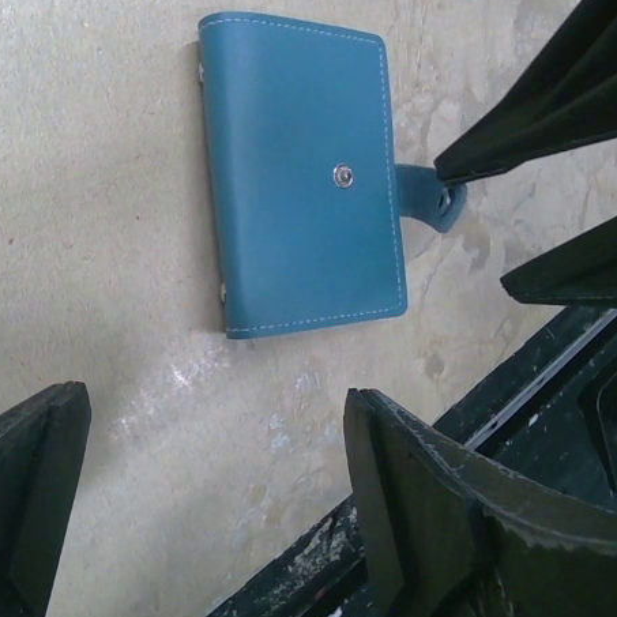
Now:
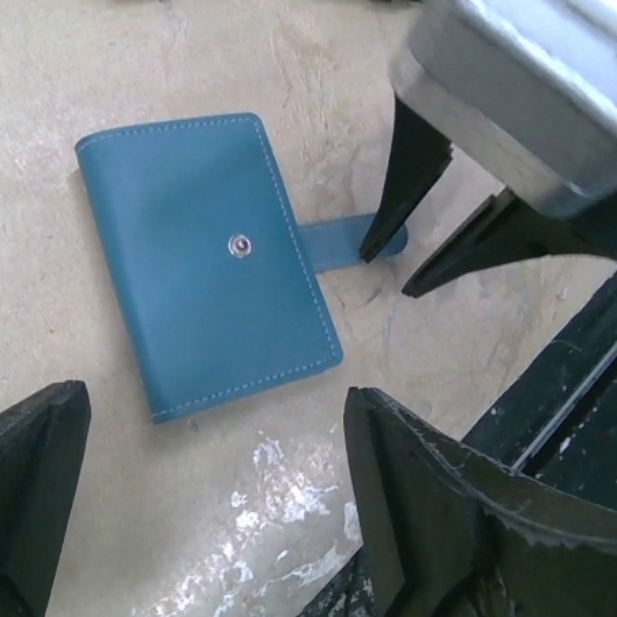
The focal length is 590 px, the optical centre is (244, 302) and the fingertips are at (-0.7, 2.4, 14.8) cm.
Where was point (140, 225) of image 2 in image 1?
[256, 131]
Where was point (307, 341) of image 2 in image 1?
[379, 287]
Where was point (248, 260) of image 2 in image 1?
[347, 194]
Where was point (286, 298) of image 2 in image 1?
[371, 241]
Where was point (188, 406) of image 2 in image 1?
[263, 329]
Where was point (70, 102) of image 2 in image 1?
out of view
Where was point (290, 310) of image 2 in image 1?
[371, 254]
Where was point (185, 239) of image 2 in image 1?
[296, 157]
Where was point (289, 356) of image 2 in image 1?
[361, 298]
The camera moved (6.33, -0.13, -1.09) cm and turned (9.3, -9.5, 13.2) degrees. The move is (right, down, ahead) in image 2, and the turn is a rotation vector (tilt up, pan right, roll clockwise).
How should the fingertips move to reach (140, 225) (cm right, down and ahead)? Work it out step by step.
In image 1: (256, 131)
Lens distortion: small
Corrected for the turn = (256, 131) rotated by (-9.3, 9.5, -13.2) degrees = (324, 220)
Shift in x = 324 - 140 = 184 px
Pixels from centre = 324 - 244 = 80 px
Depth = (focal length * move right - pixels from centre * move ahead) / shift = (590 * 6.33 - 80 * (-1.09)) / 184 = (3734.7 - (-87.2)) / 184 = 3821.9 / 184 = 20.8 cm
Right of the camera = (x - centre x) * depth / focal length = (140 - 244) * 20.8 / 590 = -3.7 cm
Down from the camera = (y - centre y) * depth / focal length = (225 - 302) * 20.8 / 590 = -2.7 cm
Offset = (right, down, depth) - fingertips = (-3.7, -2.7, 20.8) - (-0.7, 2.4, 14.8) = (-3.0, -5.1, 6.0) cm
Is that point where the fingertips would close? no
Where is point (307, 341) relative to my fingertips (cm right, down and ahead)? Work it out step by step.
In image 1: (379, 287)
Lens distortion: small
Corrected for the turn = (379, 287) rotated by (-9.3, 9.5, -13.2) degrees = (491, 340)
Shift in x = 491 - 307 = 184 px
Pixels from centre = 491 - 244 = 247 px
Depth = (focal length * move right - pixels from centre * move ahead) / shift = (590 * 6.33 - 247 * (-1.09)) / 184 = (3734.7 - (-269.23)) / 184 = 4003.93 / 184 = 21.8 cm
Right of the camera = (x - centre x) * depth / focal length = (307 - 244) * 21.8 / 590 = 2.3 cm
Down from the camera = (y - centre y) * depth / focal length = (341 - 302) * 21.8 / 590 = 1.4 cm
Offset = (right, down, depth) - fingertips = (2.3, 1.4, 21.8) - (-0.7, 2.4, 14.8) = (3.0, -1.0, 7.0) cm
Is that point where the fingertips would close? no
